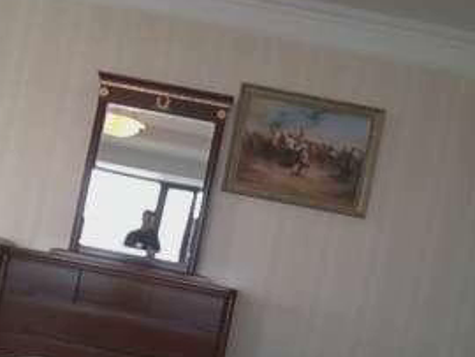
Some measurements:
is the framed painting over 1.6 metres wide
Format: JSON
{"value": false}

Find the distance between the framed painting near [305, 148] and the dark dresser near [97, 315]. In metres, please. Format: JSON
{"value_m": 1.4}

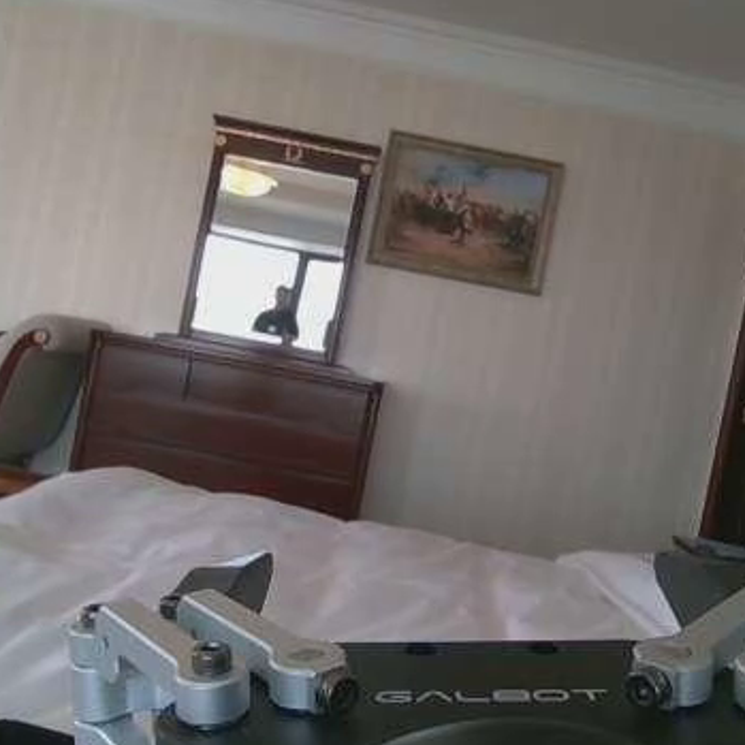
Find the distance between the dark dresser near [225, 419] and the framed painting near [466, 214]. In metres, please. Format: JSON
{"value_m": 1.4}

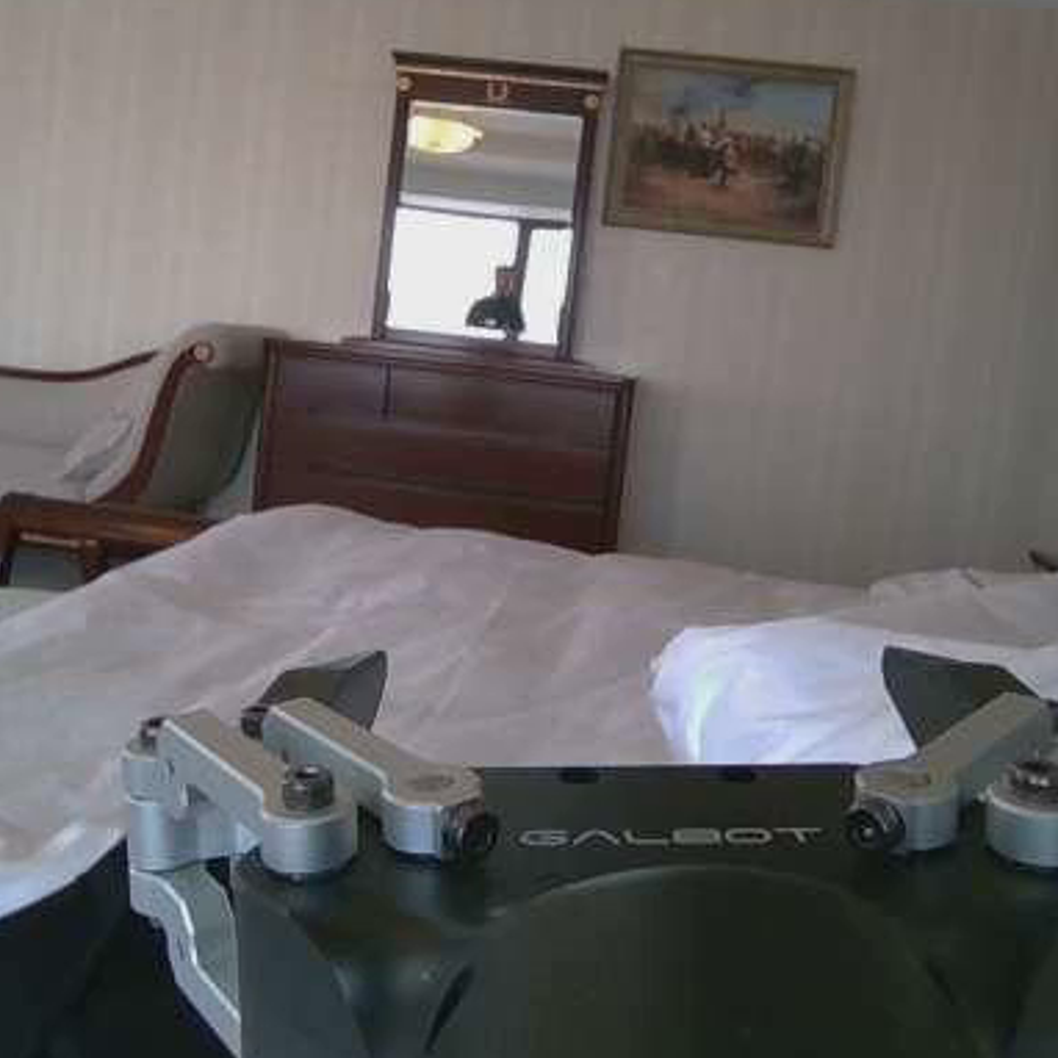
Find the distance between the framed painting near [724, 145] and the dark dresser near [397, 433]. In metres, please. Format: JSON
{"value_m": 1.5}

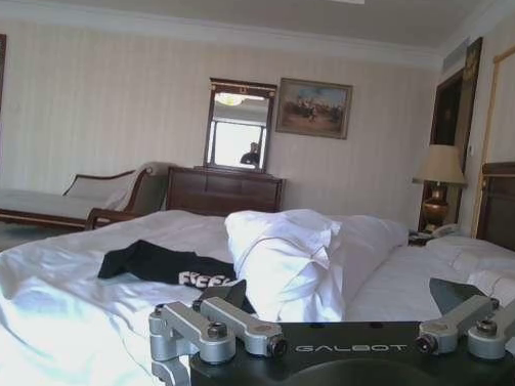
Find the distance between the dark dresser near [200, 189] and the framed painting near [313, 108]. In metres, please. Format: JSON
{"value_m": 1.5}

